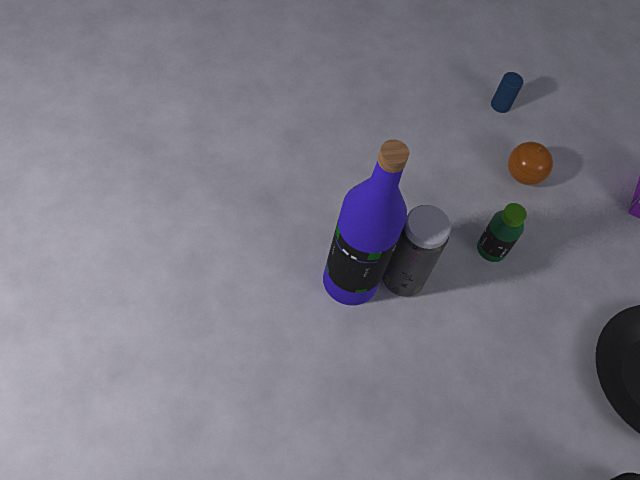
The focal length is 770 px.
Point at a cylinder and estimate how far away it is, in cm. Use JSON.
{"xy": [507, 92], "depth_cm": 118.0}
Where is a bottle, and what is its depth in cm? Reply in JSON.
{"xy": [502, 233], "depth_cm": 102.5}
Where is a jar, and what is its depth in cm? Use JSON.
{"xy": [417, 250], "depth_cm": 92.7}
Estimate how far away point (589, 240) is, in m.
1.123
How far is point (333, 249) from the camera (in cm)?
95.0
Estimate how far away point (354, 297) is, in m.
1.005
